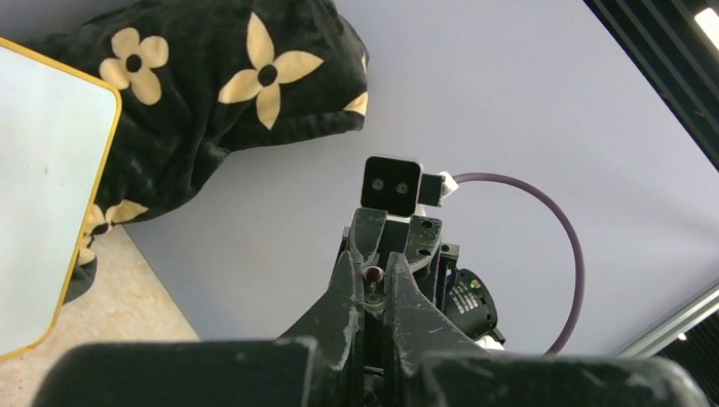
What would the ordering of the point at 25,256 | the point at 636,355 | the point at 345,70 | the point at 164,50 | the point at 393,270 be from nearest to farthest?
the point at 393,270
the point at 25,256
the point at 164,50
the point at 345,70
the point at 636,355

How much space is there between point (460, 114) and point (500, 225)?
0.22m

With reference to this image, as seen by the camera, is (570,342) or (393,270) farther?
(570,342)

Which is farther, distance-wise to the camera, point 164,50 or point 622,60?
point 622,60

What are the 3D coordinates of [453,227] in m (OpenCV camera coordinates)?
(0.176, 0.045, 0.824)

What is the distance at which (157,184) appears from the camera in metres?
0.67

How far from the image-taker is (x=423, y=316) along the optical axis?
94 millimetres

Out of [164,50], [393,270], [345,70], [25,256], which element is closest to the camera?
[393,270]

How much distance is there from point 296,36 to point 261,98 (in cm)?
10.7

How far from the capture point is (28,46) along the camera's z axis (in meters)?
0.64

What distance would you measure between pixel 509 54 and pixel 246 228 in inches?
23.34

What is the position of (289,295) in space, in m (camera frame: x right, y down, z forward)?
(-0.135, 0.177, 0.861)

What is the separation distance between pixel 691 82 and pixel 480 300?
2.61 metres

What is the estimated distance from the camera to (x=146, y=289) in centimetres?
75.0

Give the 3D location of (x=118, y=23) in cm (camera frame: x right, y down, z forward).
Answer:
(-34.8, -26.1, 64.9)

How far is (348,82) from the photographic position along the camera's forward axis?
28.15 inches

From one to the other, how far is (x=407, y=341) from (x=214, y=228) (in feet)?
2.76

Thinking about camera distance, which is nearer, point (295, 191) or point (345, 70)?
point (345, 70)

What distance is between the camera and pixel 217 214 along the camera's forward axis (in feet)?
2.85

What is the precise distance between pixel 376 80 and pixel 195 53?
1.073 feet

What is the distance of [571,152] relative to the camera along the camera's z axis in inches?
31.35

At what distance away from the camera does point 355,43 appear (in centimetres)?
74.5

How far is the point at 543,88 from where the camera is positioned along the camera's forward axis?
2.618ft
